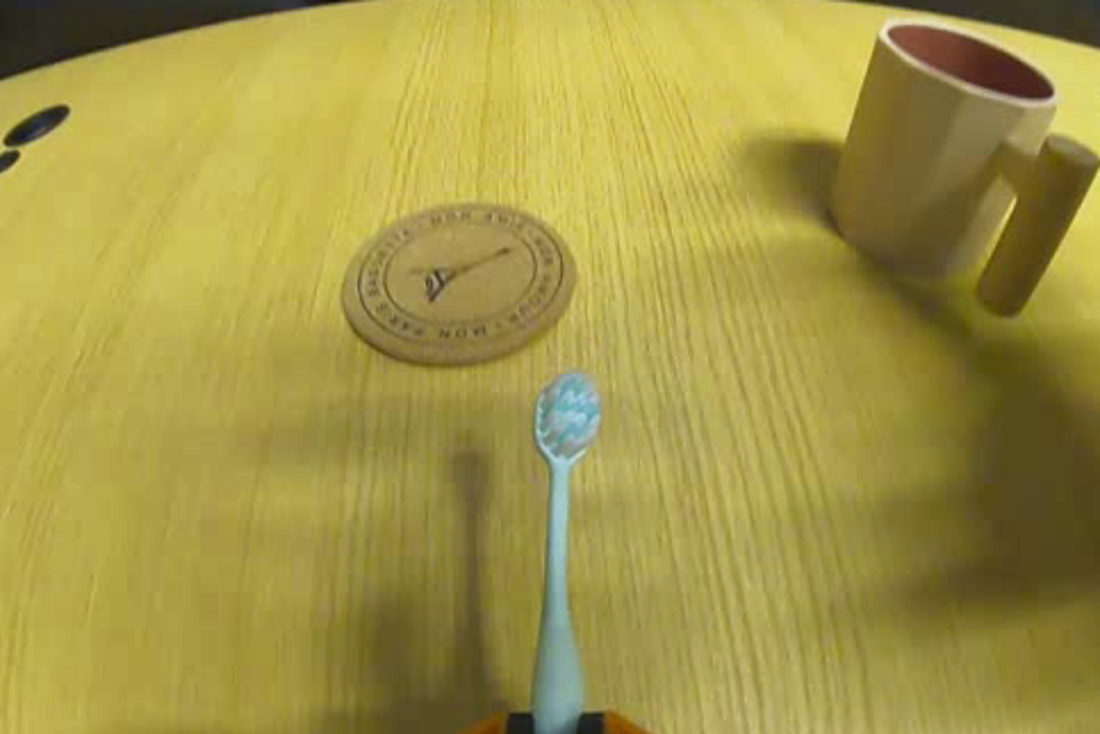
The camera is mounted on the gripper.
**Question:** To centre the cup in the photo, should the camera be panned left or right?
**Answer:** Right

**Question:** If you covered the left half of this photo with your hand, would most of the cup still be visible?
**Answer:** Yes

